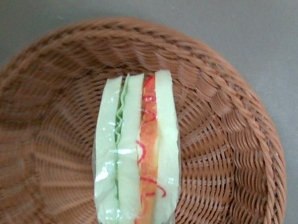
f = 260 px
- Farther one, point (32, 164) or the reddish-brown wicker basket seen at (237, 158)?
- Point (32, 164)
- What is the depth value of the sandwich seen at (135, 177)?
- 125 millimeters
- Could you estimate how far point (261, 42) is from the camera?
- 239 millimeters
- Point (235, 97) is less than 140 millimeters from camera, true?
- No
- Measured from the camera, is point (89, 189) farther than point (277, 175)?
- Yes
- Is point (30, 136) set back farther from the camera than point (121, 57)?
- Yes
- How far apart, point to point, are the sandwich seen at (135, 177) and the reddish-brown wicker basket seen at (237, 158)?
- 147 millimeters
